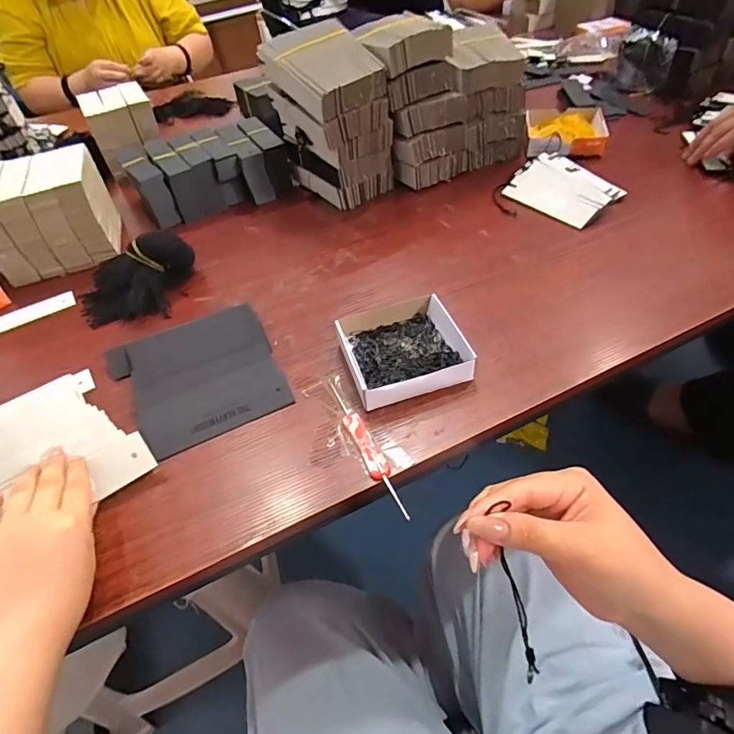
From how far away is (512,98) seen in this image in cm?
63.8

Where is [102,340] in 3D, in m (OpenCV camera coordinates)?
(-0.293, -0.030, 0.498)

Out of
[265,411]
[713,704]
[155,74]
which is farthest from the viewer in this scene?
[155,74]

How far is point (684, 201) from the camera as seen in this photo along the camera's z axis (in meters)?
0.645

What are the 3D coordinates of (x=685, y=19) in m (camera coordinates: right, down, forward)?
(0.544, -0.594, 0.767)

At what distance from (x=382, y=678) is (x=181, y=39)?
1.666 meters

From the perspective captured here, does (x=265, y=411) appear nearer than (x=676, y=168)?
Yes

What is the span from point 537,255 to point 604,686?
428mm

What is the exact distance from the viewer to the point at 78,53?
4.066ft

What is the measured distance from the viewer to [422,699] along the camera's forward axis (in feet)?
1.565

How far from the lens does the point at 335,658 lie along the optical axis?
45.6cm

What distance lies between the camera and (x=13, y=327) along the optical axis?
0.526m

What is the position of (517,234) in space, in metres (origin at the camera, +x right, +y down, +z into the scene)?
(0.185, -0.162, 0.553)

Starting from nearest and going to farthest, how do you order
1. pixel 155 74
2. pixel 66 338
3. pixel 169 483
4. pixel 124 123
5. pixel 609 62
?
pixel 169 483 < pixel 66 338 < pixel 124 123 < pixel 609 62 < pixel 155 74

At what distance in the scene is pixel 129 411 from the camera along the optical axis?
1.345ft

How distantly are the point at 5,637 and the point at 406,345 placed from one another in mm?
351

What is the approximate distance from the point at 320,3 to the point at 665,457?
2.461 metres

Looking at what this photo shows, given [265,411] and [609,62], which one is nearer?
[265,411]

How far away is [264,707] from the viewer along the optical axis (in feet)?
1.429

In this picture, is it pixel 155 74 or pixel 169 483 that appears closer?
pixel 169 483

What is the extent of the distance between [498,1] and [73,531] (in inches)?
66.34

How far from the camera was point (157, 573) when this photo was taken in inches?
12.36

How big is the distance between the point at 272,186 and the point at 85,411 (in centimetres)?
42.8
